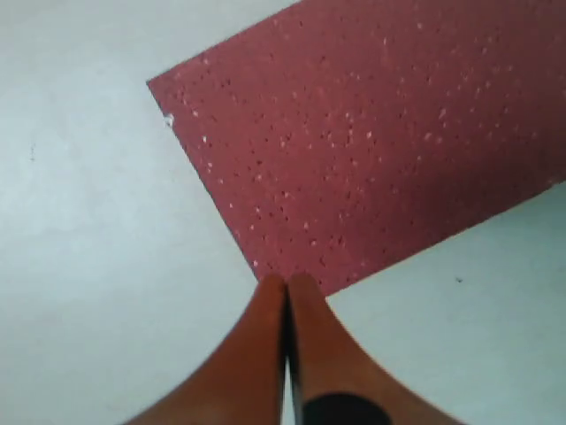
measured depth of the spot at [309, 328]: 9 cm
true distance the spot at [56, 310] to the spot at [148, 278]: 6 cm
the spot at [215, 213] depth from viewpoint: 24 cm
